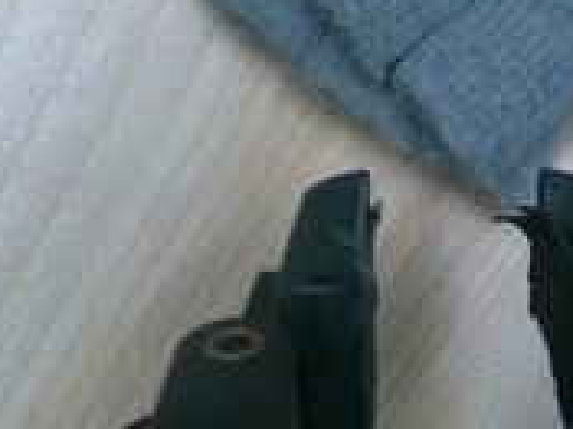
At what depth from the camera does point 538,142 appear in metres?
0.124

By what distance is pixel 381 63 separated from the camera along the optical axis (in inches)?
4.93

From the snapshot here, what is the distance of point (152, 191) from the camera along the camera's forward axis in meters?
0.133

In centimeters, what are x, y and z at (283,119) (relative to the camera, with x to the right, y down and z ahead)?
(0.0, -1.8, 13.4)

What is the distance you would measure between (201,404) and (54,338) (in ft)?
0.226

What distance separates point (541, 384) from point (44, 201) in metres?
0.096

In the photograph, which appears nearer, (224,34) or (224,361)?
(224,361)

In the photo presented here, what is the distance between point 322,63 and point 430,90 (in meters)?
0.020

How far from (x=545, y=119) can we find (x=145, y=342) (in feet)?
0.265

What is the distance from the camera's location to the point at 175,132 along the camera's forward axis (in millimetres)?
134

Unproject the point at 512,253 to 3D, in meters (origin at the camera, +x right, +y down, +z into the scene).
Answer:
(0.043, 0.007, 0.130)

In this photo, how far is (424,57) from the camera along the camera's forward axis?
0.125 meters

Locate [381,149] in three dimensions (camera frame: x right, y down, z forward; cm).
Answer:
(1.8, -1.2, 13.3)

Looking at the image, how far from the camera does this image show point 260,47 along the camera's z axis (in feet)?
0.447

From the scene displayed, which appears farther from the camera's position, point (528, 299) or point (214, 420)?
point (528, 299)

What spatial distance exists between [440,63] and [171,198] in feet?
0.176

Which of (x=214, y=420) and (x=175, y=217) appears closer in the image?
(x=214, y=420)

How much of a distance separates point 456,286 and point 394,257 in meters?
0.013

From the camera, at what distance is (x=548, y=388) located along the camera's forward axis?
12.6cm

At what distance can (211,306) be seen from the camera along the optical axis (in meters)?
0.130

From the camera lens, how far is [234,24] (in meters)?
0.137
